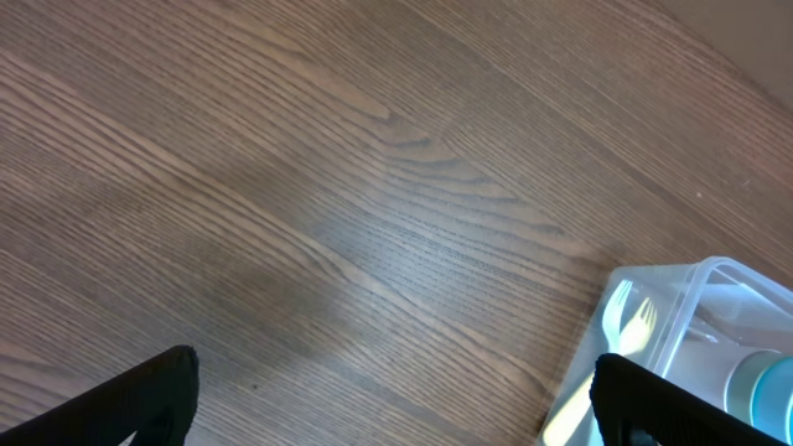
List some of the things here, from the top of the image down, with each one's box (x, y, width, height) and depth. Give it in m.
1. clear plastic bin: [538, 258, 255, 188]; 0.381 m
2. plastic fork: [543, 280, 90, 166]; 0.345 m

